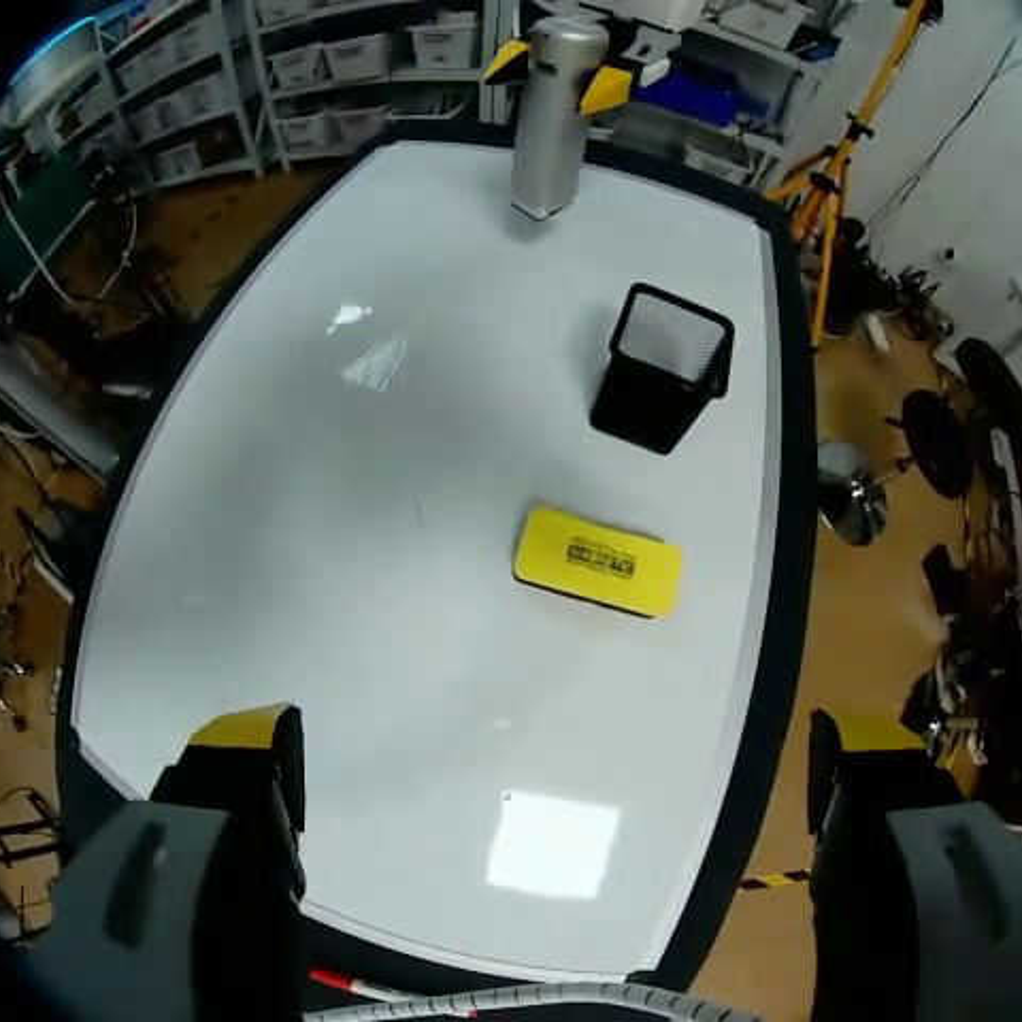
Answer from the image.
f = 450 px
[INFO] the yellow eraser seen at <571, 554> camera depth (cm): 29.2
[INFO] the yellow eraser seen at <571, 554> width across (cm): 4.8
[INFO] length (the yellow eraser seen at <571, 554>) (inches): 4.3
